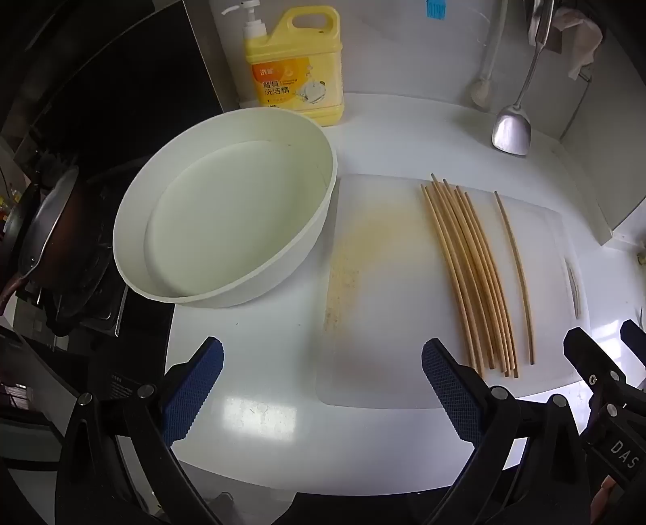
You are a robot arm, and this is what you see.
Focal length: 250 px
- From where the camera stands, is point (x=160, y=229) or point (x=295, y=339) closer? Reply in plain English.
- Going with point (x=295, y=339).
- I wonder if point (x=395, y=208) is further away from the camera than point (x=351, y=373). Reply YES or NO.
- YES
- How far away does point (x=356, y=243) sit from the point where this was shot? Reply in plain English.
- That's 0.267 m.
- Which is the more distant of point (x=385, y=271) and point (x=513, y=145)? Reply in plain English.
- Farther: point (x=513, y=145)
